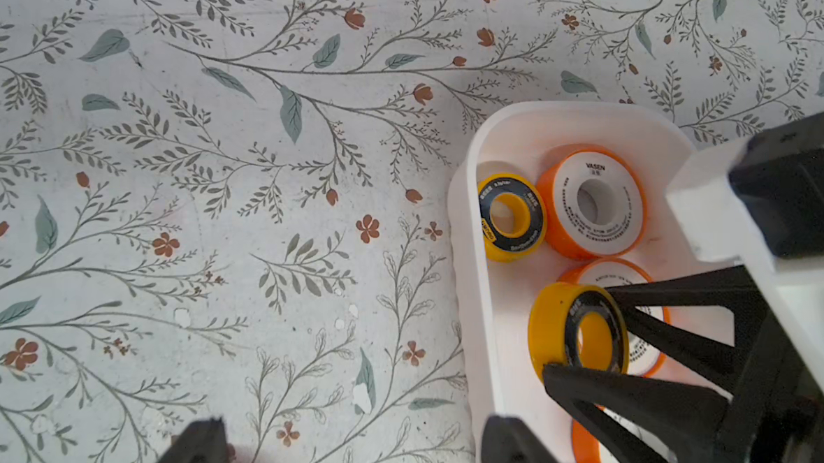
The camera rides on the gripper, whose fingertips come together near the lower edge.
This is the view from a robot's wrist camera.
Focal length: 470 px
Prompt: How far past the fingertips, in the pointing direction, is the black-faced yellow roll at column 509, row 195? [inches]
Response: ~8.4 inches.

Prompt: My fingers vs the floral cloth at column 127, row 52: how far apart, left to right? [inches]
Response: Left by 6.2 inches.

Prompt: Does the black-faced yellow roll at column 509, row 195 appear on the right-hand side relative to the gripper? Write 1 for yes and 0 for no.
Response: 1

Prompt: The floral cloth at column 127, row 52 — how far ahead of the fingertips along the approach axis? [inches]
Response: ~9.8 inches.

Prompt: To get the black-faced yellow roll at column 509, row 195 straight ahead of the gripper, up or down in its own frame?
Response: Down.

